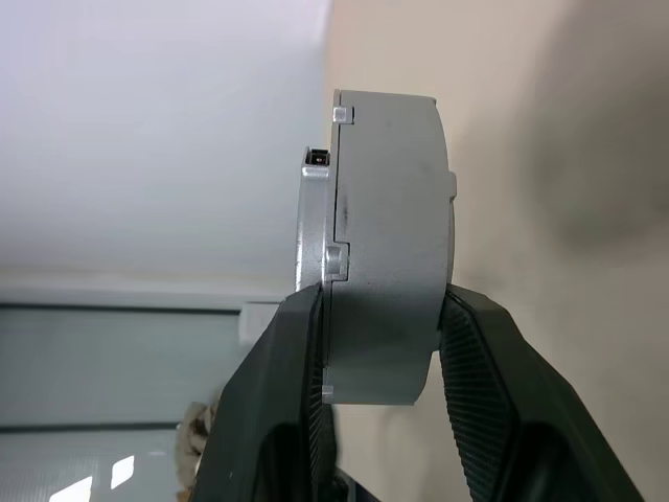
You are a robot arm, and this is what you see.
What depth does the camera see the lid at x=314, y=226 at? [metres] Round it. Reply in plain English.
The camera sees the lid at x=314, y=226 at a depth of 0.10 m.
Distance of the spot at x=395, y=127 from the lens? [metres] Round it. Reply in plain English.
The spot at x=395, y=127 is at a depth of 0.10 m.
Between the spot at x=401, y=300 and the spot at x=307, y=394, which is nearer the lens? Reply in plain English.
Between the spot at x=307, y=394 and the spot at x=401, y=300, the one that comes first in depth is the spot at x=307, y=394.
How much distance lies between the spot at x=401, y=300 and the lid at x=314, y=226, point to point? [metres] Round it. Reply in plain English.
The segment joining the spot at x=401, y=300 and the lid at x=314, y=226 has a length of 0.03 m.
